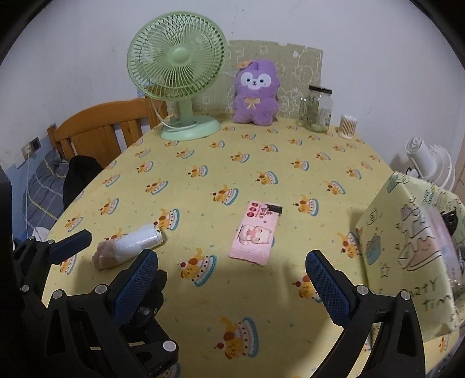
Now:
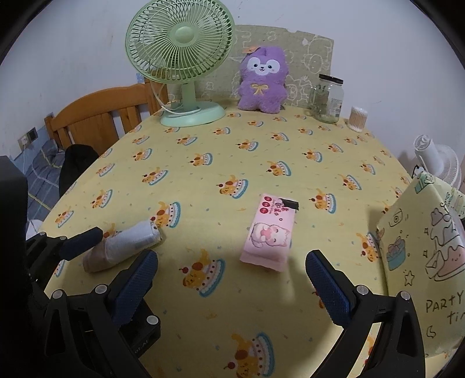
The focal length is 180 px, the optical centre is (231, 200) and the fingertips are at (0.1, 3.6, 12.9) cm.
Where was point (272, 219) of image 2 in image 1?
[257, 222]
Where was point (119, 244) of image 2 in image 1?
[126, 244]
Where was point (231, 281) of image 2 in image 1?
[221, 273]
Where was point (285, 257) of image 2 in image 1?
[267, 253]
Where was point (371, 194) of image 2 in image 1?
[355, 198]
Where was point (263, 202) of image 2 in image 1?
[250, 208]
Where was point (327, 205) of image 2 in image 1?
[310, 209]
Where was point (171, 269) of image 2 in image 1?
[171, 264]
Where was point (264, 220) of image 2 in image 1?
[250, 222]
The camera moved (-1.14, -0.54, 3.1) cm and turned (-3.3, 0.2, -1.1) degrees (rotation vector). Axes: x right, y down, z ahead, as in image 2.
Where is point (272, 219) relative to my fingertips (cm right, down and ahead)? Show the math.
Same point in image 1: (257, 222)
Lens distortion: small
With the camera's turn undone = (257, 222) rotated by (3.3, -0.2, 1.1) degrees = (256, 212)
Disparity in x = 256 - 272 = -16 px
Pixels from centre = 256 - 231 = 25 px
Depth = (focal length × move right - pixels from centre × move ahead) / disparity = (180 × (-1.14) - 25 × 3.1) / (-16) = (-205.2 - 77.5) / (-16) = -282.7 / (-16) = 17.7 cm
Right of the camera = (x - centre x) × depth / focal length = (272 - 231) × 17.7 / 180 = 4.0 cm
Down from the camera = (y - centre y) × depth / focal length = (219 - 200) × 17.7 / 180 = 1.9 cm
From the fingertips = (right, down, depth) - fingertips = (4.0, 1.9, 17.7) - (0.1, 3.6, 12.9) = (3.9, -1.7, 4.8) cm
Between the fingers? no
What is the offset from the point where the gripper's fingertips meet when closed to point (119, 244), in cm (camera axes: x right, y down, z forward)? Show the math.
Same point in image 1: (126, 244)
Lens distortion: large, but it has little effect on this depth
With the camera's turn undone = (126, 244) rotated by (3.3, -0.2, 1.1) degrees = (126, 231)
Disparity in y = 231 - 244 = -13 px
Pixels from centre = 231 - 200 = 31 px
Depth = (focal length × move down - pixels from centre × move ahead) / disparity = (180 × (-0.54) - 31 × 3.1) / (-13) = (-97.2 - 96.1) / (-13) = -193.3 / (-13) = 14.9 cm
Right of the camera ≈ -11.1 cm
Down from the camera ≈ 4.3 cm
From the fingertips = (right, down, depth) - fingertips = (-11.1, 4.3, 14.9) - (0.1, 3.6, 12.9) = (-11.2, 0.7, 2.0) cm
Between the fingers? no
